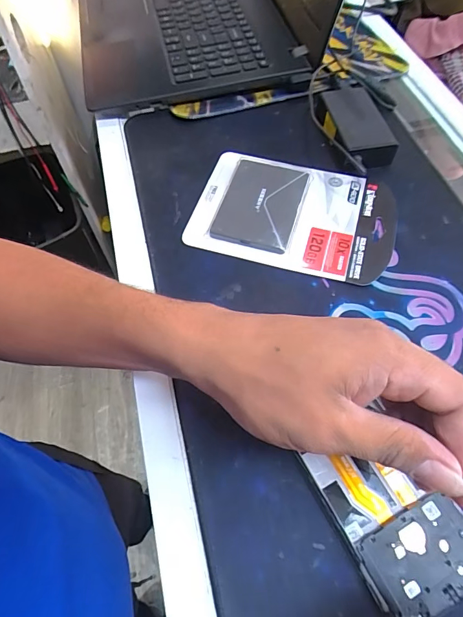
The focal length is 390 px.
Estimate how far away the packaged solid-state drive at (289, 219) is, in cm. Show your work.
Opposite edges: (198, 200), (394, 243)
Real size ~ 18.5 cm
Size in pixels = sqrt((394 - 198)**2 + (243 - 200)**2) = 201 px
Depth = focal length * real size / size in pixels = 390 * 18.5 / 201 = 35.9 cm
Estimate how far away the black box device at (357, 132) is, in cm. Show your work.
Opposite edges: (332, 90), (383, 166)
Real size ~ 9.6 cm
Size in pixels = sqrt((383 - 332)**2 + (166 - 90)**2) = 92 px
Depth = focal length * real size / size in pixels = 390 * 9.6 / 92 = 40.7 cm
